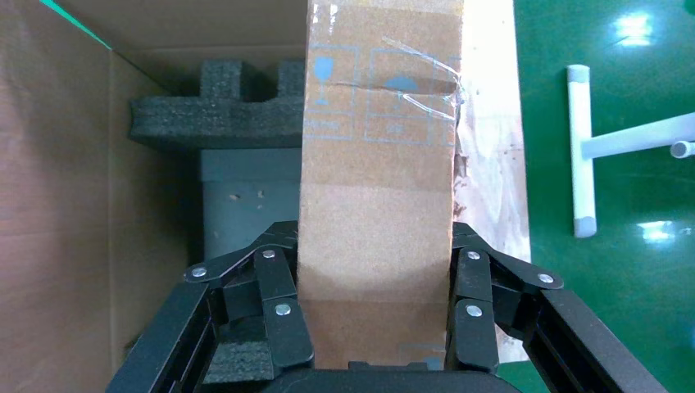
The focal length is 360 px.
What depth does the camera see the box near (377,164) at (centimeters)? 11.4 cm.
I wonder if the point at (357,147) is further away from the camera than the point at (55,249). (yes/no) No.
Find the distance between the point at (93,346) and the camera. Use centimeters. 30.5 cm.
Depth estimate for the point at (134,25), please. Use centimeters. 30.2 cm.
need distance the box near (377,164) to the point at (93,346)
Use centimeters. 33.0 cm.
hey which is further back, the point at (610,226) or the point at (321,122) The point at (610,226).
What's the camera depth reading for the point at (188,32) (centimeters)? 31.9 cm.
